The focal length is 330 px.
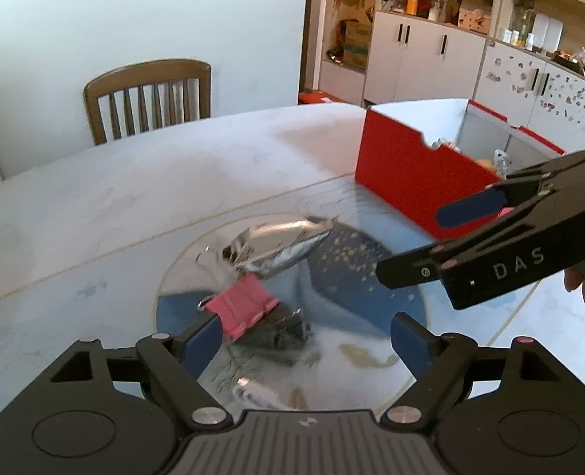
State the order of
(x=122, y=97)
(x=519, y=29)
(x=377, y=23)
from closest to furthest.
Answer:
1. (x=122, y=97)
2. (x=519, y=29)
3. (x=377, y=23)

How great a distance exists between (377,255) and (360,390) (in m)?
0.154

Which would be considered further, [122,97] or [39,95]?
[122,97]

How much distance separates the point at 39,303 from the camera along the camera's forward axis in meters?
0.256

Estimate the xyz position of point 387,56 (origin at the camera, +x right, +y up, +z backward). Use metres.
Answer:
(0.717, 1.399, -2.215)

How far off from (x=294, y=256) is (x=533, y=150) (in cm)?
45.6

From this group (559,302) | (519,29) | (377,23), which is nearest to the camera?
(559,302)

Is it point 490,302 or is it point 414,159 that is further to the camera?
point 414,159

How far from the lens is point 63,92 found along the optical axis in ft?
2.775

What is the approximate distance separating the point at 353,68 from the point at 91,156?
2.637 meters

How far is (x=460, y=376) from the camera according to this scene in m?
0.073

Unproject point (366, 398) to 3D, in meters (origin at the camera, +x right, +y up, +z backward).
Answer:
(0.054, -0.118, -0.220)

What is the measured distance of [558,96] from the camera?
127.4 cm

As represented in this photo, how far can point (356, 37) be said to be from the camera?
2.409 m

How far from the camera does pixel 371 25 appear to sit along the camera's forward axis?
225.0cm

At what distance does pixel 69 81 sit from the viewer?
2.750 ft

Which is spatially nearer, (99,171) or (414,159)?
(414,159)

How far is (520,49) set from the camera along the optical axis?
4.447 ft

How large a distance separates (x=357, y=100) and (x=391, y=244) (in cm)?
266.6

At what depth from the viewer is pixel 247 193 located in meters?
0.412

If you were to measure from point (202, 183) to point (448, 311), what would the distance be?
1.093 ft

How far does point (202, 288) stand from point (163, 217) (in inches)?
4.77

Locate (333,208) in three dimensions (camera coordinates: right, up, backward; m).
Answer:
(0.049, 0.035, -0.398)
